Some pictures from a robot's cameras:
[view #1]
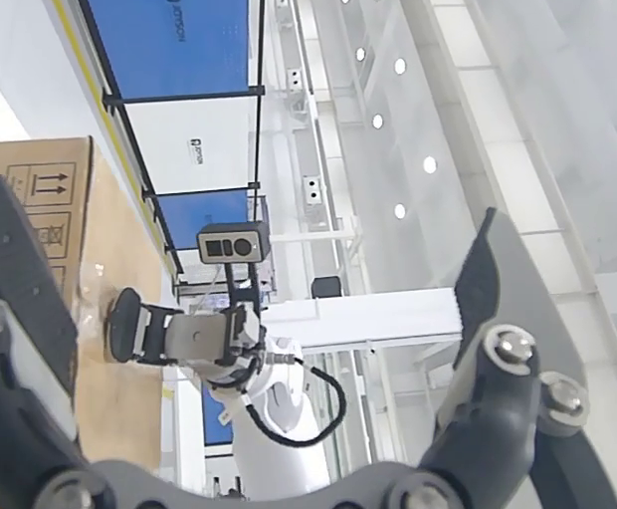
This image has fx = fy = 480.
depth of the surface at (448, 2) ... 6.11 meters
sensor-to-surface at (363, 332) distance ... 5.67 meters
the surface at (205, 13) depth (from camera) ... 2.61 meters
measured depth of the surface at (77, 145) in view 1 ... 0.32 meters
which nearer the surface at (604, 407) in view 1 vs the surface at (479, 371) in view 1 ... The surface at (479, 371) in view 1
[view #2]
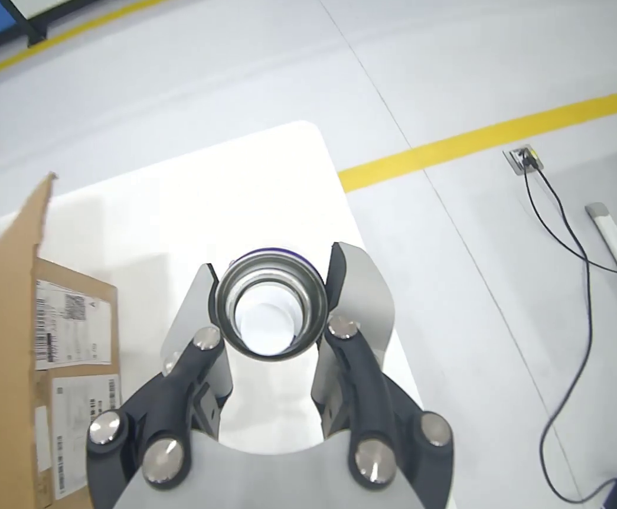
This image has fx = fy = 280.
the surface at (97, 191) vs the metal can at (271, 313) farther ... The surface at (97, 191)
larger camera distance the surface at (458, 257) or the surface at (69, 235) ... The surface at (458, 257)
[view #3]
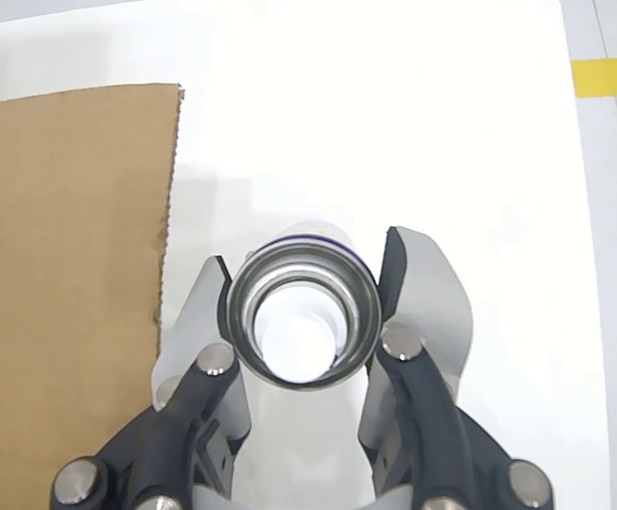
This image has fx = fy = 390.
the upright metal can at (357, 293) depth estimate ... 0.10 meters
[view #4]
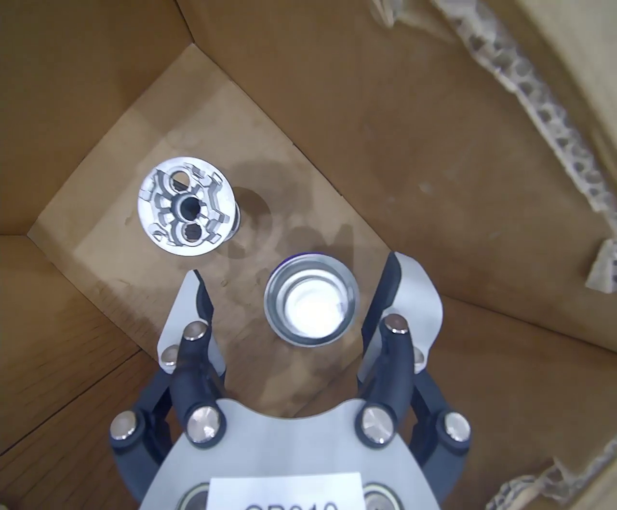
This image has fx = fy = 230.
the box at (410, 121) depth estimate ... 0.08 meters
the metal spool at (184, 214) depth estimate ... 0.14 meters
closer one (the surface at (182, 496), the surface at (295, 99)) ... The surface at (182, 496)
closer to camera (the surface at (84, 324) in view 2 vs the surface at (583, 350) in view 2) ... The surface at (84, 324) in view 2
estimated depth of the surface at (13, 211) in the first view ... 0.10 meters
